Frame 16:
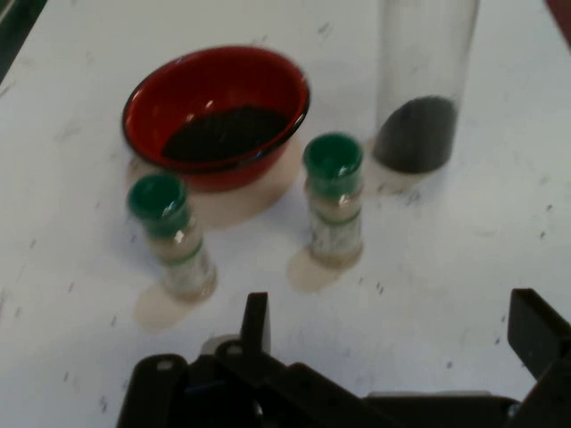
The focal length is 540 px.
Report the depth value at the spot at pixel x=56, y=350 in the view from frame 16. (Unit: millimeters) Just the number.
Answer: 377
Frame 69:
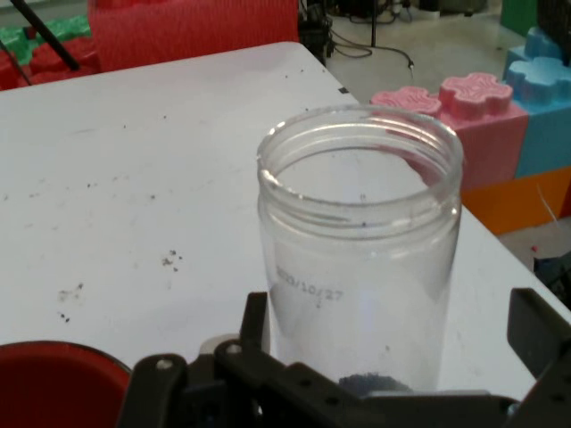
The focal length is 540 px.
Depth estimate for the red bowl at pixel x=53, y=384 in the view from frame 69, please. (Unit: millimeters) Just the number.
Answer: 274
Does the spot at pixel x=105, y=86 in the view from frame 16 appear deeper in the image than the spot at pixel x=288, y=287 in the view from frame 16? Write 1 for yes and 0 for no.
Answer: 1
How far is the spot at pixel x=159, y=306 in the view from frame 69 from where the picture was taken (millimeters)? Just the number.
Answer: 369
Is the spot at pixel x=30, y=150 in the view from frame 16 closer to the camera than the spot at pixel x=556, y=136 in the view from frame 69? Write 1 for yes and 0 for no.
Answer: 1
